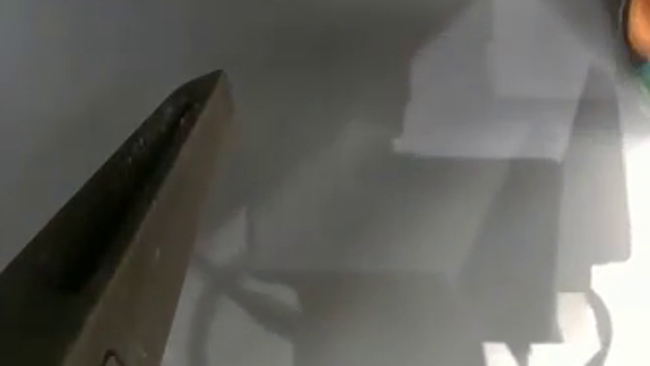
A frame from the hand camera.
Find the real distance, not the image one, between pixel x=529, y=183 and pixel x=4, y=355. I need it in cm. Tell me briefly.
The vector from pixel x=529, y=183 to pixel x=4, y=355 has a length of 11.5 cm.
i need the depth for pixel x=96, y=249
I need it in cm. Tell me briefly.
The range from the camera to pixel x=96, y=249 is 9.4 cm.
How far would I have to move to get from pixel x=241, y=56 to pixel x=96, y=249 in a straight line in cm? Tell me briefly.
The distance of pixel x=241, y=56 from pixel x=96, y=249 is about 8.5 cm.
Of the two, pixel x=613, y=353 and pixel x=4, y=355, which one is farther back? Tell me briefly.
Of the pair pixel x=613, y=353 and pixel x=4, y=355, the one farther out is pixel x=613, y=353.
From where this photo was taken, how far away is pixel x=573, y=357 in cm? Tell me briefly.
The camera is separated from pixel x=573, y=357 by 15.5 cm.
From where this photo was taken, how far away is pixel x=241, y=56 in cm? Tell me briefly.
Relative to the camera, pixel x=241, y=56 sits at a depth of 16.8 cm.
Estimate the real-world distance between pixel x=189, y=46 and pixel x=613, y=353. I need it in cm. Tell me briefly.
The actual distance between pixel x=189, y=46 and pixel x=613, y=353 is close to 13.0 cm.
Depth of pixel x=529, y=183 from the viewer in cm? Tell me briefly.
Measured from the camera, pixel x=529, y=183 is 15.5 cm away.
